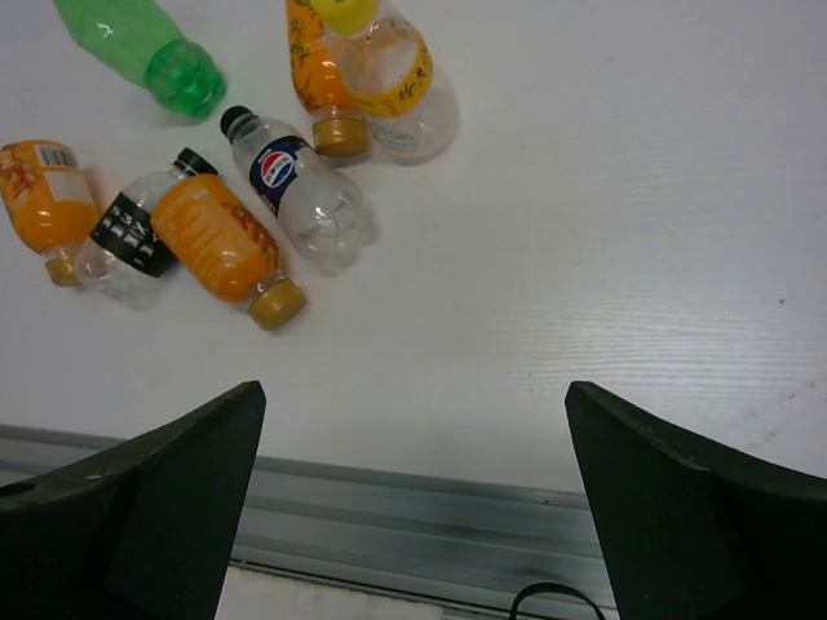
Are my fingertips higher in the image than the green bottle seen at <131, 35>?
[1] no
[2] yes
[1] no
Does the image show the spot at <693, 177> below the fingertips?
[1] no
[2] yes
[1] no
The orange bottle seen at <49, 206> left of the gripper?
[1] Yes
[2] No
[1] Yes
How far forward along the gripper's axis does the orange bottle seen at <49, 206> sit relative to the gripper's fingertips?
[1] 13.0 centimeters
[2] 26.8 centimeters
[2] 26.8 centimeters
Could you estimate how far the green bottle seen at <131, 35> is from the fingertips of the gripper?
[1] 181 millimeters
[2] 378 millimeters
[2] 378 millimeters
